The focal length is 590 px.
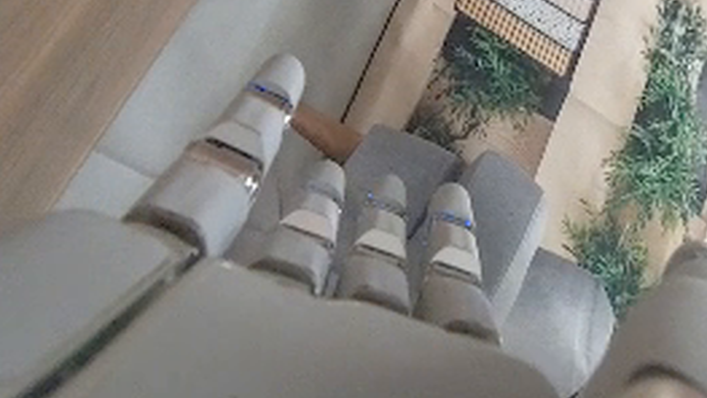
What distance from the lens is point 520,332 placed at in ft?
1.708

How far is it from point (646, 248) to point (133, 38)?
468mm

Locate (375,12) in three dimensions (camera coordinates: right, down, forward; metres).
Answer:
(0.022, -0.157, 0.535)

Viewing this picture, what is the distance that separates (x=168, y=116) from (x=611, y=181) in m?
0.402

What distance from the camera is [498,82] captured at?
535 millimetres

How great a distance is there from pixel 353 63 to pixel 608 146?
0.255 metres

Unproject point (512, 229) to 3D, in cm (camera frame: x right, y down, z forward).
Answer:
(14.3, 2.5, 51.8)

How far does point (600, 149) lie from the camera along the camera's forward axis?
21.33 inches

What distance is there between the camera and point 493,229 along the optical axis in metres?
0.518

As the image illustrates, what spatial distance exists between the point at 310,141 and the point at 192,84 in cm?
10.6

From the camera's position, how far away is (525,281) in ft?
1.703

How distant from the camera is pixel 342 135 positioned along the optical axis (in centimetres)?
54.1

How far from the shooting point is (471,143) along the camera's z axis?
52.5 centimetres

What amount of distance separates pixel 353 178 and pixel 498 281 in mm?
154

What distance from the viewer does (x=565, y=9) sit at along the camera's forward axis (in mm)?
556

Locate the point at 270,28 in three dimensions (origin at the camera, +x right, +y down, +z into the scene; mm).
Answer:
(-69, -141, 542)

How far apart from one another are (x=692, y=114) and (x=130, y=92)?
21.17 inches

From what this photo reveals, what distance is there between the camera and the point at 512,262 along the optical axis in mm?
518
